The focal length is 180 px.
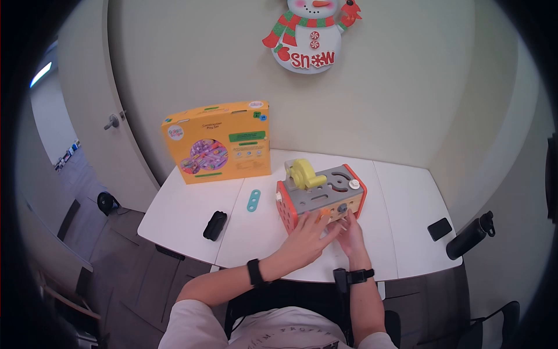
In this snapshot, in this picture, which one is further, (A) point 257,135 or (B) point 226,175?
(B) point 226,175

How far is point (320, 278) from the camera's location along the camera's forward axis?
45.5 centimetres

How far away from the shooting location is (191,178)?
70.3cm

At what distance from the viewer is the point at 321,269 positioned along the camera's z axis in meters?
0.48

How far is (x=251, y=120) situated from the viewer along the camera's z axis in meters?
0.57

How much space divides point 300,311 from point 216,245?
0.35m

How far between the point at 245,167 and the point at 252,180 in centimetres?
6.6

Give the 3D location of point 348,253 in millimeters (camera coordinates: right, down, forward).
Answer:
(167, 205, 436)

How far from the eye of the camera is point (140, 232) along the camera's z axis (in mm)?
524

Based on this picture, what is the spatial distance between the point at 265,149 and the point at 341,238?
1.380 feet

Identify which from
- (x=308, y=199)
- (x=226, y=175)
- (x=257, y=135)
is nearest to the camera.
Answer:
(x=308, y=199)

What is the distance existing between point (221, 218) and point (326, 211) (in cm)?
36.2

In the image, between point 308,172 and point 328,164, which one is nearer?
point 308,172

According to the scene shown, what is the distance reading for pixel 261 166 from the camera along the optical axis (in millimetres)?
735

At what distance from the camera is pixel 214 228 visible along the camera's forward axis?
22.24 inches

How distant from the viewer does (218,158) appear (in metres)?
0.66

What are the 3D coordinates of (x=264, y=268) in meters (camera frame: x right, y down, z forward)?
(-0.048, 0.187, 0.334)

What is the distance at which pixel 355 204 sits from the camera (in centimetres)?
54.2

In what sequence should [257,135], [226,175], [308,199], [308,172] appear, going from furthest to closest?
[226,175]
[257,135]
[308,199]
[308,172]

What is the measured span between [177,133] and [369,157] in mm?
857

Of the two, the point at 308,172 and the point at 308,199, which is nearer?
the point at 308,172

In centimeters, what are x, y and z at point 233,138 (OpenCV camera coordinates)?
(-19.3, -14.2, 61.4)

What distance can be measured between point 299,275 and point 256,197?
13.15 inches
